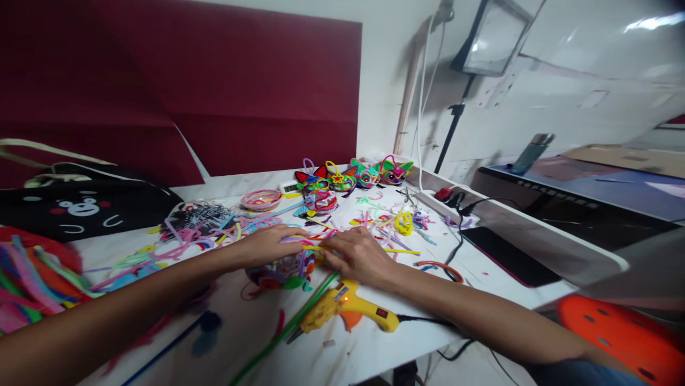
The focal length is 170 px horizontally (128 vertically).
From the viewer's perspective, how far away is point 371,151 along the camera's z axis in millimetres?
673

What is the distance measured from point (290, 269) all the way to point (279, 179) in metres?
0.414

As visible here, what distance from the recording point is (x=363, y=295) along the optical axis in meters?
0.278

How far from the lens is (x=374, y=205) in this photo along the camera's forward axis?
51.4 cm

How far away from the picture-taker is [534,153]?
2.407 feet

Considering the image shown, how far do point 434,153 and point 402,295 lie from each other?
775 mm

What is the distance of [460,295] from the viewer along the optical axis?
20.8 cm

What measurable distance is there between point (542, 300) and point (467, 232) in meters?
0.181

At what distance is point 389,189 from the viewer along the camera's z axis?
0.603 metres

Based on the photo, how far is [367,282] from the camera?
221 mm

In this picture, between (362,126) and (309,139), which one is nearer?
(309,139)

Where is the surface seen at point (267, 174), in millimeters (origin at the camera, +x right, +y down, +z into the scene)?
(-269, -92, 556)

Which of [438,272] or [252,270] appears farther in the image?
[438,272]

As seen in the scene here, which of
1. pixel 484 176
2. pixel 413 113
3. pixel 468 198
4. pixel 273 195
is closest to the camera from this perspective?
pixel 468 198

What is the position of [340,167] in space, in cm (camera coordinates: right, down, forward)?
(-2.8, -13.6, 62.2)

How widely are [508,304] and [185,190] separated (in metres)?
0.812

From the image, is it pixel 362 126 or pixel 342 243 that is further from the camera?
pixel 362 126

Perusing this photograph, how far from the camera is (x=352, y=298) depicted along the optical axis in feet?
0.843

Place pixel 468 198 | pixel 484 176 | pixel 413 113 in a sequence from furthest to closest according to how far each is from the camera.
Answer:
pixel 484 176 → pixel 413 113 → pixel 468 198

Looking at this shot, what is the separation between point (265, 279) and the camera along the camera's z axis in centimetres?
24.1

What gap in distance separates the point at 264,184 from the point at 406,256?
20.17 inches

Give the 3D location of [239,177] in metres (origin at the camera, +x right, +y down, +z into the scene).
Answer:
(-0.357, -0.076, 0.545)

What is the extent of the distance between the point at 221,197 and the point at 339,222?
0.432 meters
